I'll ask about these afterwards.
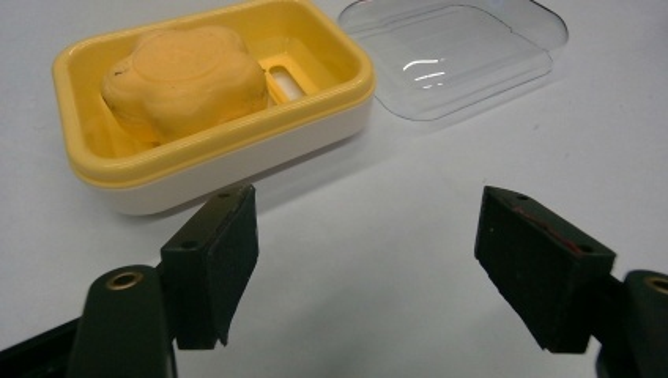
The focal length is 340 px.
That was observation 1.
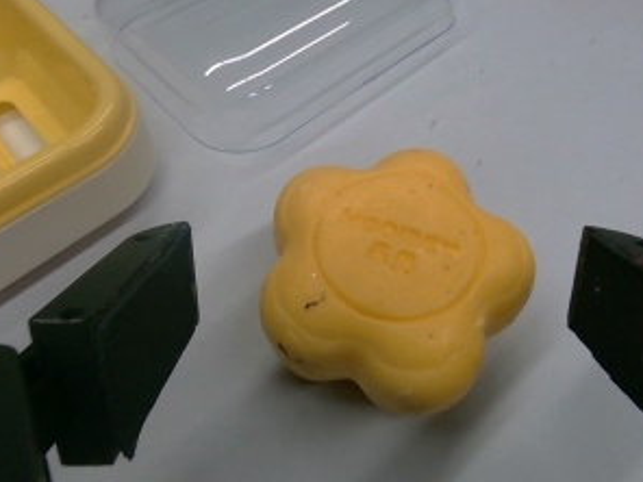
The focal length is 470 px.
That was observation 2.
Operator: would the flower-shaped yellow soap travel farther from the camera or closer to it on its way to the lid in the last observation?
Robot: Farther
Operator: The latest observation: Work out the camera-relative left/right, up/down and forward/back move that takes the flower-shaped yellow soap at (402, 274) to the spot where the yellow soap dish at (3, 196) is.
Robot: Left 9.2 centimetres / up 1.7 centimetres / forward 0.9 centimetres
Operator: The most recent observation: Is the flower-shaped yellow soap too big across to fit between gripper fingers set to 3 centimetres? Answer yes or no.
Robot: Yes
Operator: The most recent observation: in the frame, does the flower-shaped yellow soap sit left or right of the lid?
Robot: Right
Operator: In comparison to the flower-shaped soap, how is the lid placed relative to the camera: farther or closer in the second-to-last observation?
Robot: Farther
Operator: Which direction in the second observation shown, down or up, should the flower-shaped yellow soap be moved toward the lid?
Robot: Up
